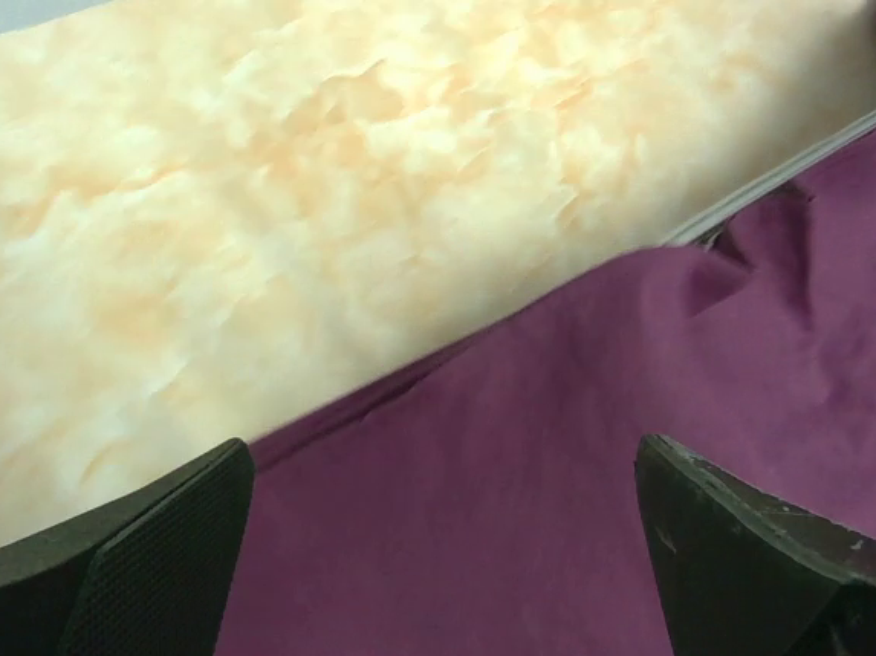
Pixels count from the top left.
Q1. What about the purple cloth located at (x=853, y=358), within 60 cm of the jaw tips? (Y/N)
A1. Y

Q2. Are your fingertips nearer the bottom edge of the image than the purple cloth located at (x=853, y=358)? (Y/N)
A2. Y

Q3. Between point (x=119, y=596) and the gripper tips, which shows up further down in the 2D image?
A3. point (x=119, y=596)

